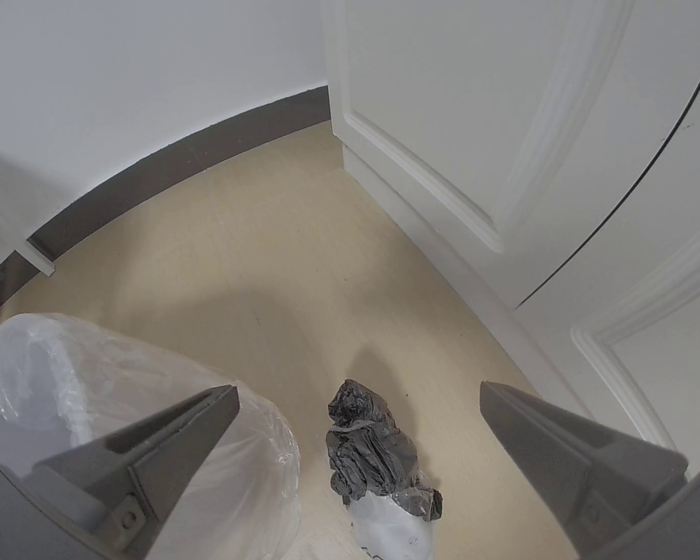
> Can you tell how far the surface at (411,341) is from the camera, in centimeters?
33.7
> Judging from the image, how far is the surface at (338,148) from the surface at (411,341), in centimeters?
44.3
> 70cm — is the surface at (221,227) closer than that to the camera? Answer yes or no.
yes
